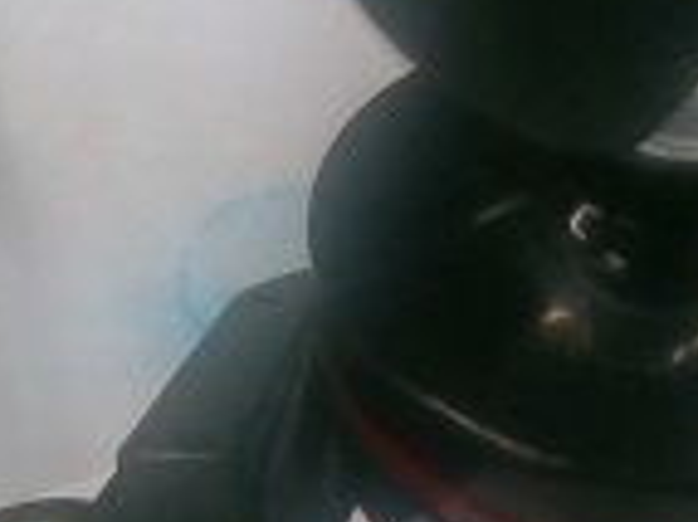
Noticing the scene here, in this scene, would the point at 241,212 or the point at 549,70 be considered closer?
the point at 549,70

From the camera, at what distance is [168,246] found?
0.223 m

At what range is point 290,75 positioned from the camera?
258mm

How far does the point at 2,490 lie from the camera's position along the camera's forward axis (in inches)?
7.41

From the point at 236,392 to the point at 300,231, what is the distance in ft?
0.477

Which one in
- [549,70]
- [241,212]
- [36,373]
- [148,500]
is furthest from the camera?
[241,212]

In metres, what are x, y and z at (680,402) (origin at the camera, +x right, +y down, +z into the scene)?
(0.023, 0.010, 0.072)

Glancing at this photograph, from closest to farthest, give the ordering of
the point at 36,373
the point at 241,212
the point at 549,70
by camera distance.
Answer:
the point at 549,70
the point at 36,373
the point at 241,212

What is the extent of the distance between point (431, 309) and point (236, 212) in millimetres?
153

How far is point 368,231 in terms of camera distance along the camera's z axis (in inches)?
3.39

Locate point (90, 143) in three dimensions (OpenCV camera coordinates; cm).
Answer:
(-5.4, -2.5, 24.3)

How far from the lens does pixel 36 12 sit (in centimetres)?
27.3

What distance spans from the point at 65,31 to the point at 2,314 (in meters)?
0.085

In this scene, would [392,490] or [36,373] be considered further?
[36,373]

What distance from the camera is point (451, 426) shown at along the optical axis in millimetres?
75

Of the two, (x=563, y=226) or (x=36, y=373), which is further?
(x=36, y=373)

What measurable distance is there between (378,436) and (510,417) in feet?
0.044

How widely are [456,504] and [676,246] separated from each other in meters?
0.026

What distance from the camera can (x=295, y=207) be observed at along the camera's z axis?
230 millimetres

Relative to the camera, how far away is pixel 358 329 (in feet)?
0.266

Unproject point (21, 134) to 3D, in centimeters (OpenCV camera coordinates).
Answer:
(-6.9, -2.7, 24.6)

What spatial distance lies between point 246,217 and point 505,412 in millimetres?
159

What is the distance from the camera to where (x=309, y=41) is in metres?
0.267
